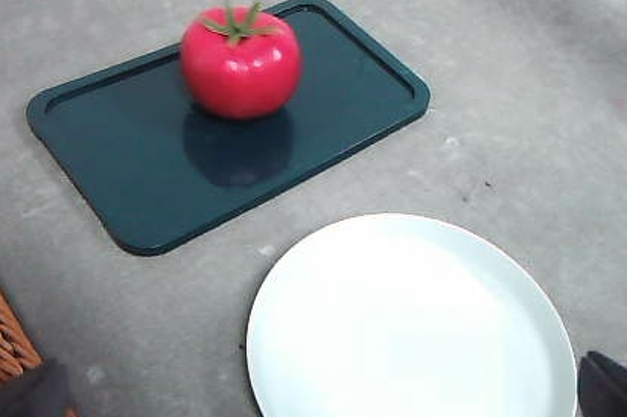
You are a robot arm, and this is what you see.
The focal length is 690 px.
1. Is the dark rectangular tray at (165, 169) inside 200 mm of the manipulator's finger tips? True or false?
false
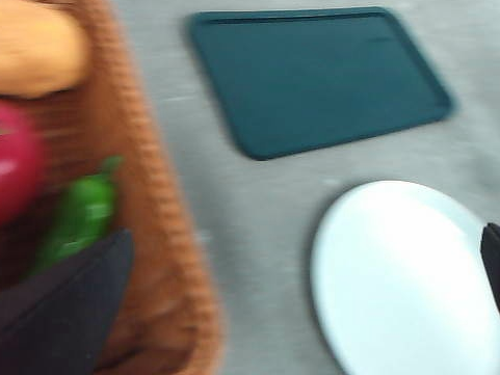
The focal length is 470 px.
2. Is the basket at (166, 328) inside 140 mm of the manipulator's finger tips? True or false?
false
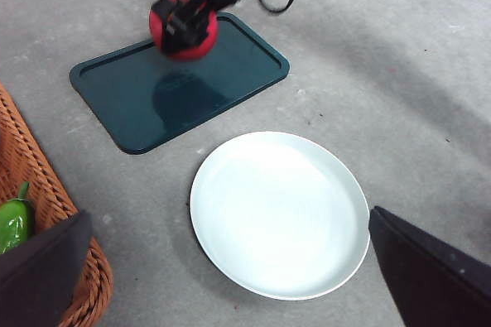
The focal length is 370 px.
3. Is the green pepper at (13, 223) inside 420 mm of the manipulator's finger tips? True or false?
true
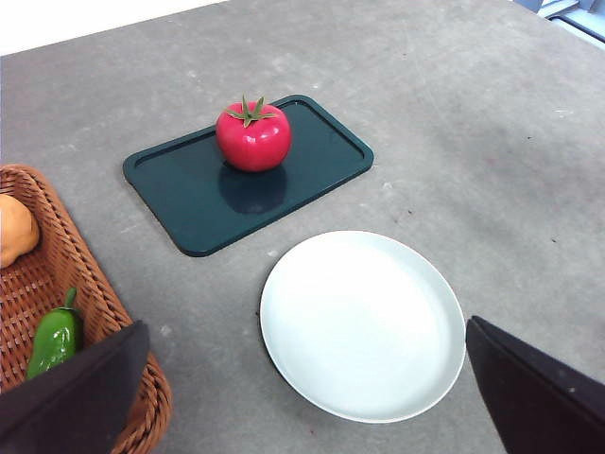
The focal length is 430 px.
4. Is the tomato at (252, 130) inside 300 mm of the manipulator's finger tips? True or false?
false
